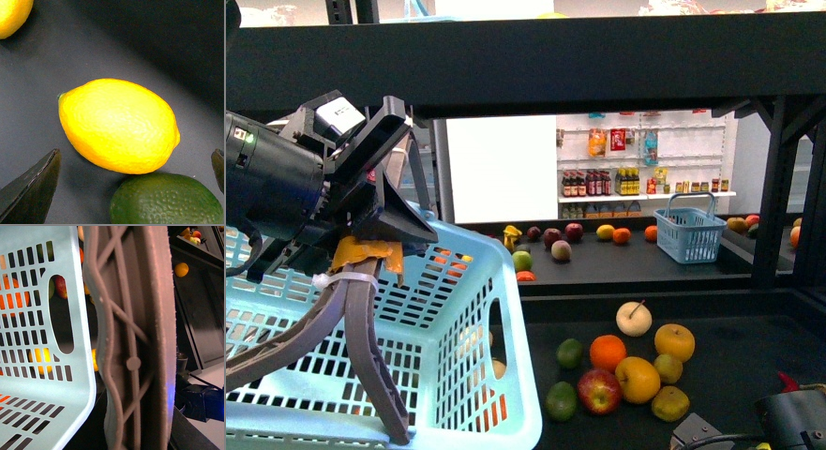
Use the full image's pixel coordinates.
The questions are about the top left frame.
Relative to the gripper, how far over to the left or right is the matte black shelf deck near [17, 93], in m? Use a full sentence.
The sideways correction needed to align the end effector with the matte black shelf deck near [17, 93] is 0.104 m to the left.
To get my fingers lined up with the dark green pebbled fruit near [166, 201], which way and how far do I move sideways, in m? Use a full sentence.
The lateral move that lines the hand up with the dark green pebbled fruit near [166, 201] is 0.023 m to the right.
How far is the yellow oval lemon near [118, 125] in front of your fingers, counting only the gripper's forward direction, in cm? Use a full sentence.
In the pointing direction, the distance still to close between the jaws and the yellow oval lemon near [118, 125] is 2.1 cm.
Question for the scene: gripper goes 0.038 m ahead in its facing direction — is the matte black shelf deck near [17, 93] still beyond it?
Yep
